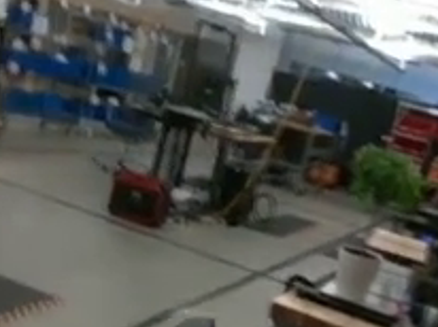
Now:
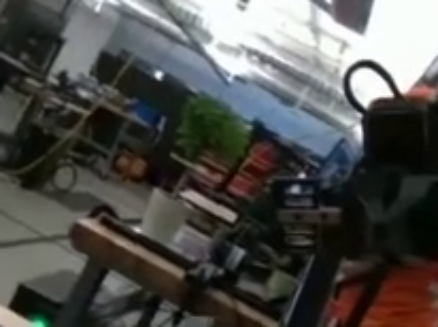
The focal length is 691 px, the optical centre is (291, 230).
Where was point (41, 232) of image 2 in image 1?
[253, 269]
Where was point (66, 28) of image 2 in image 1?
[236, 64]
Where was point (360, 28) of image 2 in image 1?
out of view
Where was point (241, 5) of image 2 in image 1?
out of view
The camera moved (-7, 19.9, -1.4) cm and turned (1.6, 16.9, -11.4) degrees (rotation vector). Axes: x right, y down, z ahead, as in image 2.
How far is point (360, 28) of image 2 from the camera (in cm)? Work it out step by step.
In image 1: out of view, so can't triangulate
Depth: about 572.8 cm
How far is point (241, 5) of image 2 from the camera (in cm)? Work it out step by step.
In image 1: out of view, so can't triangulate
Depth: about 584.0 cm
